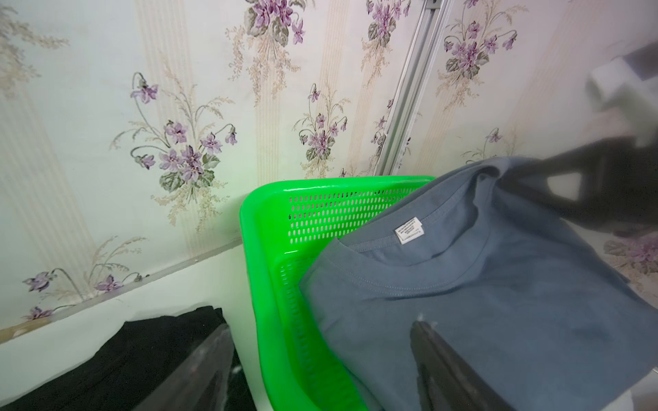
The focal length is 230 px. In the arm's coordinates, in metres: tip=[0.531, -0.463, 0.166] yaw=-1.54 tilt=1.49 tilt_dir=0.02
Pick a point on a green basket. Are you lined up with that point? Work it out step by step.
Green basket: pixel (293, 214)
Where the gripper would land if lowered straight down: (304, 402)
Offset right in the picture: about -0.028 m
Offset up in the picture: about 0.204 m
Picture right, in the arm's axes = (cos(yaw), sin(yaw)) = (cos(-1.54), sin(-1.54)) = (0.031, -1.000)
Picture up, in the arm's axes = (-sin(yaw), cos(yaw)) = (1.000, 0.031)
Move = offset right * picture right + offset up * picture up = -0.028 * (0.031, -1.000) + 0.204 * (1.000, 0.031) = (0.203, 0.034) m
Target = tip + move = (0.531, -0.463) + (0.203, 0.034) = (0.734, -0.429) m
Length of the move = sqrt(0.203^2 + 0.034^2) = 0.206 m
Lined up (within 0.02 m)? 0.206 >= 0.02, so no
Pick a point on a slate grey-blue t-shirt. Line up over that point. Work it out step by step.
Slate grey-blue t-shirt: pixel (540, 315)
Where the gripper would land if lowered straight down: (304, 402)
Offset right in the picture: about 0.200 m
Offset up in the picture: about 0.069 m
Picture right, in the arm's axes = (cos(yaw), sin(yaw)) = (cos(-1.54), sin(-1.54)) = (0.031, -1.000)
Picture up, in the arm's axes = (-sin(yaw), cos(yaw)) = (1.000, 0.031)
Move = offset right * picture right + offset up * picture up = 0.200 * (0.031, -1.000) + 0.069 * (1.000, 0.031) = (0.075, -0.198) m
Target = tip + move = (0.531, -0.463) + (0.075, -0.198) = (0.606, -0.661) m
Length of the move = sqrt(0.075^2 + (-0.198)^2) = 0.212 m
Lined up before the move (within 0.02 m)? 0.212 >= 0.02, so no
